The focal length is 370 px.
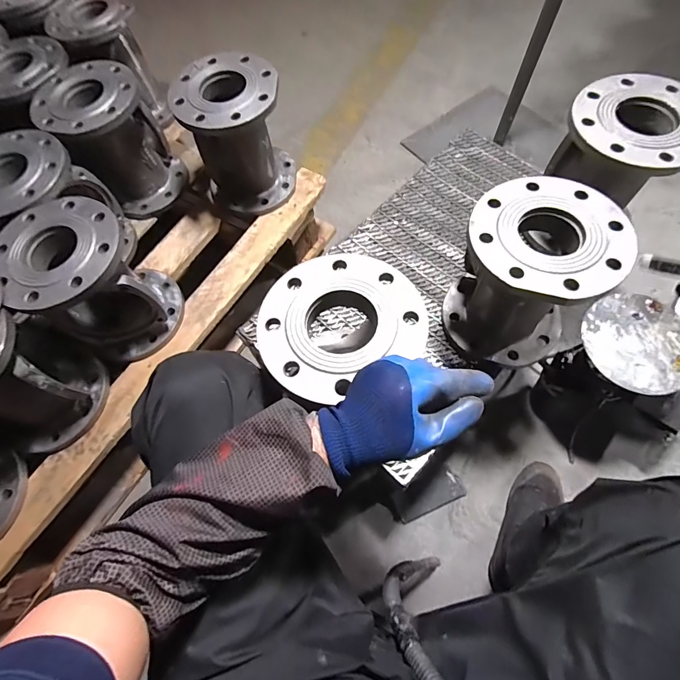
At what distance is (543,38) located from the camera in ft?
2.680

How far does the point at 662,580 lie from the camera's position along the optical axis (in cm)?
30.4

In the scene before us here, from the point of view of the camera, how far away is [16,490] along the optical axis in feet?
1.992

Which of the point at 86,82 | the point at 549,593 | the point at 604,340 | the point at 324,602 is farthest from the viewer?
the point at 86,82

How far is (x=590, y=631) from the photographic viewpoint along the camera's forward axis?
315 mm

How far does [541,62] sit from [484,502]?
4.380 ft

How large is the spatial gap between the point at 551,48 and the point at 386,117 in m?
0.653

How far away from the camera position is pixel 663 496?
1.098 ft

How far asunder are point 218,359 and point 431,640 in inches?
15.39

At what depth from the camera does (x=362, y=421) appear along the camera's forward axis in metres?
0.320

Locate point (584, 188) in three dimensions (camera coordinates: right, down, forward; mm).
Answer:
(324, -202, 497)

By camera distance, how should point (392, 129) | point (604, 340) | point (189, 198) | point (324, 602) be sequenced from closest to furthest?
point (324, 602) < point (604, 340) < point (189, 198) < point (392, 129)

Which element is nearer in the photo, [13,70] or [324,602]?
[324,602]

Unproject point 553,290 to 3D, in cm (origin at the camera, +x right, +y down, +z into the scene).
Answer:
(25.0, -5.8, 43.8)

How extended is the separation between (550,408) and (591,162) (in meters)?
0.463

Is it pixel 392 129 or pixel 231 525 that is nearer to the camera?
pixel 231 525

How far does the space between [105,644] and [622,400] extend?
2.535 ft

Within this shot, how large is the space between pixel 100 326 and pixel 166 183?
1.233ft

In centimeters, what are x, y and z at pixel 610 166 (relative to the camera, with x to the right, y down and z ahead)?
(42.4, -27.2, 58.7)

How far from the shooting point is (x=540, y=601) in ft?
1.167

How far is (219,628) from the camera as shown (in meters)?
0.335

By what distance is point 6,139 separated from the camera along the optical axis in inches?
24.89

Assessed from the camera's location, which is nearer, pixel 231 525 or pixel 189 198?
pixel 231 525
